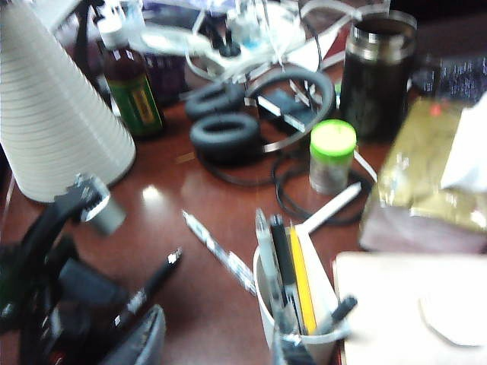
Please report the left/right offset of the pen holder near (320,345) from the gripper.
5.5 centimeters to the right.
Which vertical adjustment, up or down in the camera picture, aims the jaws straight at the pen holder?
Down.
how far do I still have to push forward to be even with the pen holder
7.8 centimeters.
